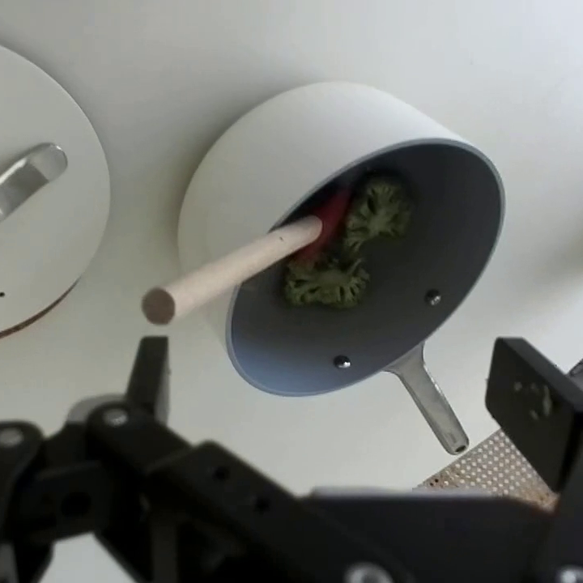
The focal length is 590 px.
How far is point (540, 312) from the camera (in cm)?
76.7
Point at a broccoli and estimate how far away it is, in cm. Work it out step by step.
Pixel: (382, 205)
Edge pixels: (363, 183), (381, 235)
Span in pixels = sqrt((381 - 363)^2 + (235 - 183)^2) = 55 px
Actual span ≈ 4.3 cm
Distance from the camera = focal length * actual span / span in pixels = 590 * 4.3 / 55 = 46.1 cm
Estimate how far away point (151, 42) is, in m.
0.347
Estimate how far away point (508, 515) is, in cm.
9.2
